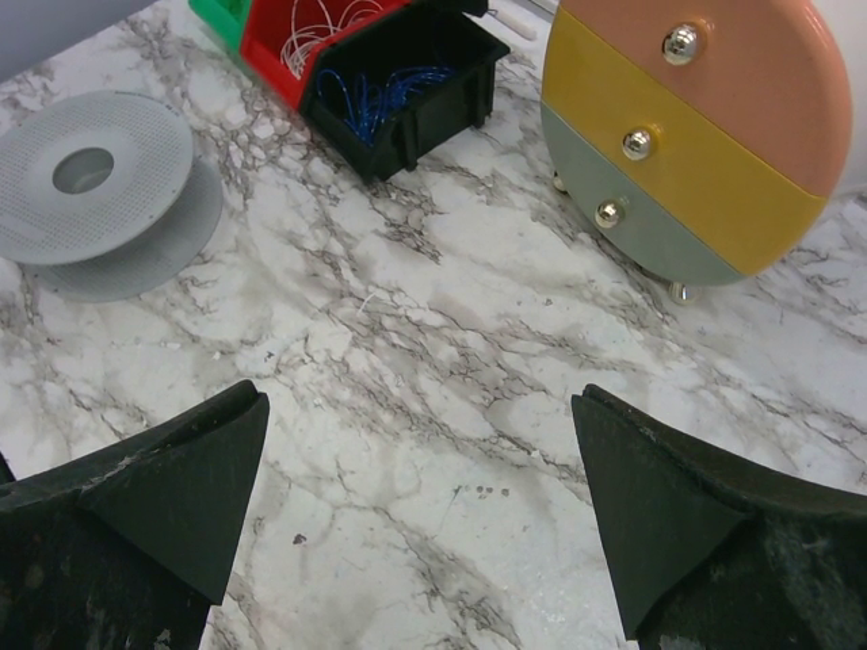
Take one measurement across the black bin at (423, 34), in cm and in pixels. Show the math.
True size ~ 18.7 cm
Edge pixels: (324, 138), (488, 32)
Size in the image = sqrt((488 - 324)**2 + (138 - 32)**2) = 195 px
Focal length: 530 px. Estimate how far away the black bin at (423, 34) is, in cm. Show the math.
Distance = focal length * true size / size in the image = 530 * 18.7 / 195 = 50.8 cm
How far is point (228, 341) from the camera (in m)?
0.461
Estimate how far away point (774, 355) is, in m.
0.435
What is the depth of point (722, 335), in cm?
44.4
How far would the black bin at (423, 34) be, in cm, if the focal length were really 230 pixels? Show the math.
Distance = focal length * true size / size in the image = 230 * 18.7 / 195 = 22.1 cm
